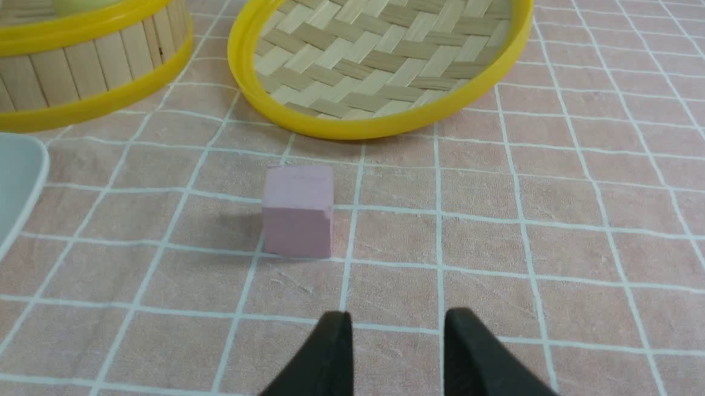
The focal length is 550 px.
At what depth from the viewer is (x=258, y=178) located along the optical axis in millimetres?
337

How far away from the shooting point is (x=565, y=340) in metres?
0.26

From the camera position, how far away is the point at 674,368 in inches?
9.59

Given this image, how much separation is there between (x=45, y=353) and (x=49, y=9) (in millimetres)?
310

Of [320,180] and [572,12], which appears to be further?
[572,12]

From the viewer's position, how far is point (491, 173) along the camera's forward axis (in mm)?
347

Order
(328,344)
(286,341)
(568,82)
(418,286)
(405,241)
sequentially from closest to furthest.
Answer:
(328,344)
(286,341)
(418,286)
(405,241)
(568,82)

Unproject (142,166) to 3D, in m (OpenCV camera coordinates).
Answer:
(-0.129, -0.019, 0.343)

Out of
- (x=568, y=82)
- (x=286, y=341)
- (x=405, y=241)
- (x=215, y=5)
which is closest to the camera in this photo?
(x=286, y=341)

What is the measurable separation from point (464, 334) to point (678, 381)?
0.20 meters

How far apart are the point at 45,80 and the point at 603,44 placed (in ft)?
1.44

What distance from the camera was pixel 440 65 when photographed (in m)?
0.38

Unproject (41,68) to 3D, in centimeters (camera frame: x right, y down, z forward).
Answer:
(-19.0, -7.9, 34.7)

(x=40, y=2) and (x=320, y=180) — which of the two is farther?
(x=40, y=2)

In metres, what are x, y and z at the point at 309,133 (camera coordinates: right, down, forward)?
(-0.028, -0.043, 0.362)

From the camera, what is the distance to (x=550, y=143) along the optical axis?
372mm

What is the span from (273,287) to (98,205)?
120 millimetres

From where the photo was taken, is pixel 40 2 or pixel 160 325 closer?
pixel 160 325

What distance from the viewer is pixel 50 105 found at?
36.2 centimetres

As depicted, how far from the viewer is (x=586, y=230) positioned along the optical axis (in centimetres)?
31.0

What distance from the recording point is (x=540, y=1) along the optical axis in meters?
0.55

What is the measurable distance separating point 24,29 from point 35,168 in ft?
0.29

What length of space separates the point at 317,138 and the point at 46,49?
170mm
